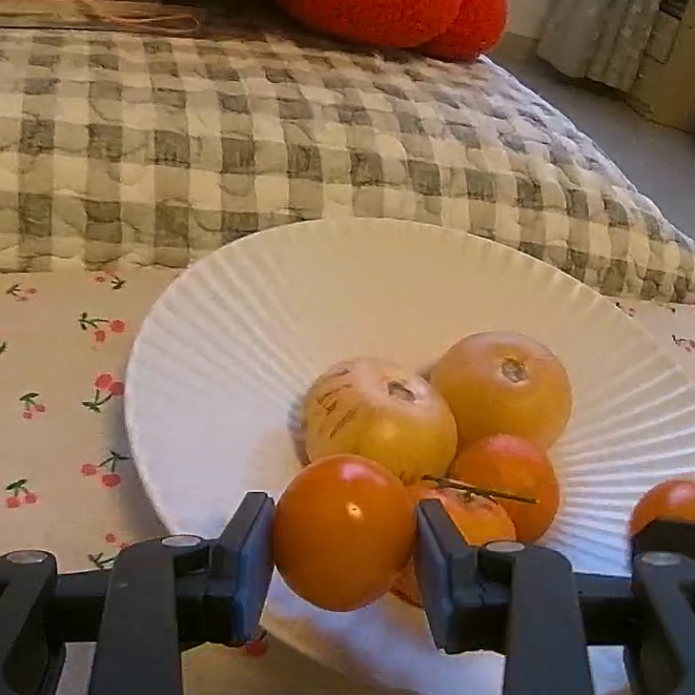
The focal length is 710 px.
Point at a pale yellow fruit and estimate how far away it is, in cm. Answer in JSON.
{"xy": [371, 409], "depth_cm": 21.3}
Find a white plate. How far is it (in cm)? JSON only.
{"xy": [233, 344], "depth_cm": 24.2}
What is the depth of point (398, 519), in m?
0.140
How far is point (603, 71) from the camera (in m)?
2.122
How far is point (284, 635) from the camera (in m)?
0.153
